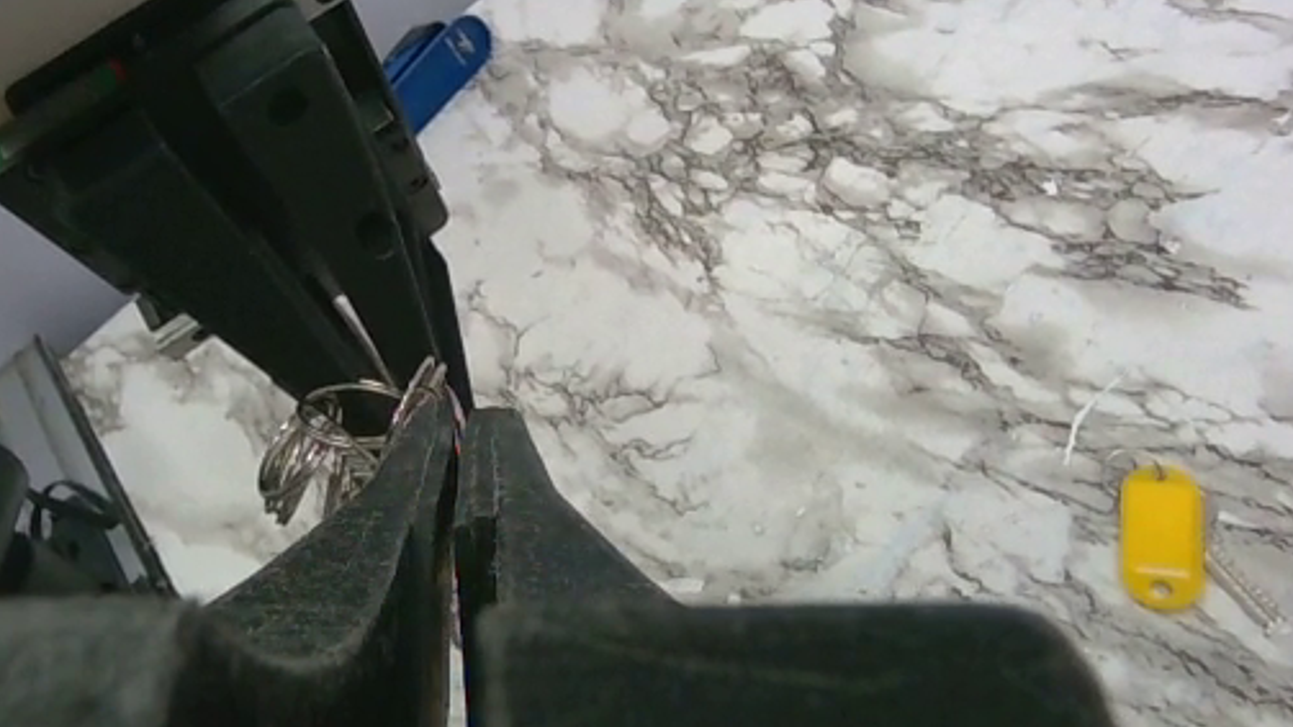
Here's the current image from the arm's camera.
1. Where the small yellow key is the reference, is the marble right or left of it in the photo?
left
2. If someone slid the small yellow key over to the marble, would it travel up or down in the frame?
up
